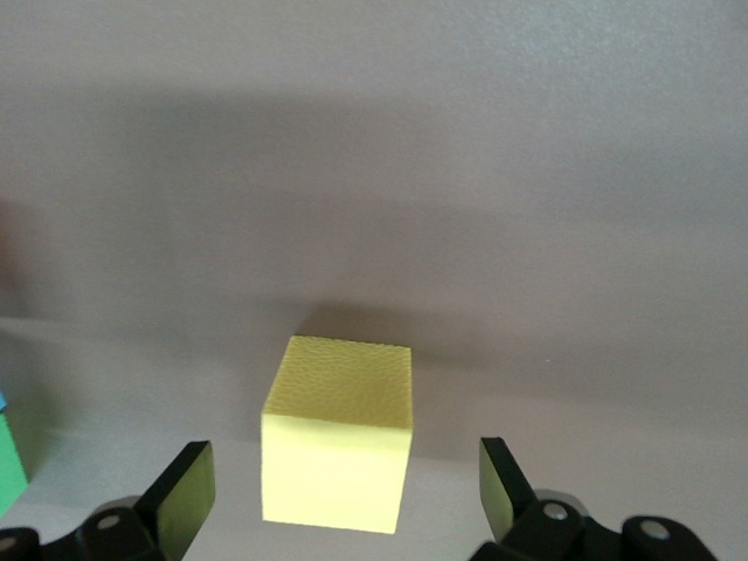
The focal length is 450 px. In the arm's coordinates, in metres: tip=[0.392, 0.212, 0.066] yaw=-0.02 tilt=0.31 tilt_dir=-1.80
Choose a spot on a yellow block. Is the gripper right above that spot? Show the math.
Yellow block: at (339, 450)
Spot straight below the gripper: (351, 418)
Error right in the image ≈ -0.004 m
Error up in the image ≈ -0.011 m
Image right, in the arm's axes = (cos(yaw), sin(yaw)) = (cos(-0.02), sin(-0.02)) = (1.000, -0.020)
Image up, in the arm's axes = (-sin(yaw), cos(yaw)) = (0.020, 1.000)
Move = error right × image right + error up × image up = -0.004 × (1.000, -0.020) + (-0.011) × (0.020, 1.000) = (-0.004, -0.011) m
Target = tip + move = (0.392, 0.212) + (-0.004, -0.011) = (0.388, 0.201) m
Distance to move = √((-0.004)² + (-0.011)²) = 0.012 m
Lined up (within 0.02 m)? 0.012 < 0.02, so yes
